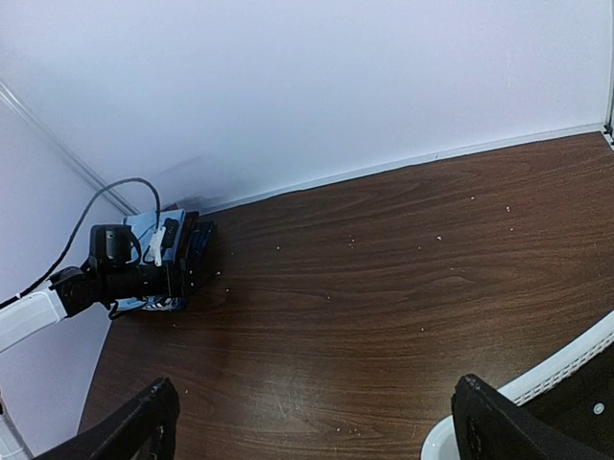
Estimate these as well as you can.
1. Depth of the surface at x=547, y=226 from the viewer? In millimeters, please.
363 millimeters
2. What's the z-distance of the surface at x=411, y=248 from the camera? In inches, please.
17.9 inches
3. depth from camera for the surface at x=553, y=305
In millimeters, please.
306 millimeters
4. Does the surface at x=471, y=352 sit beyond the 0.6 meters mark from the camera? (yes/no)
no
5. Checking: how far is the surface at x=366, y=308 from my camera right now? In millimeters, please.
432 millimeters
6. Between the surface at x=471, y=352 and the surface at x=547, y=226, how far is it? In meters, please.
0.202 meters
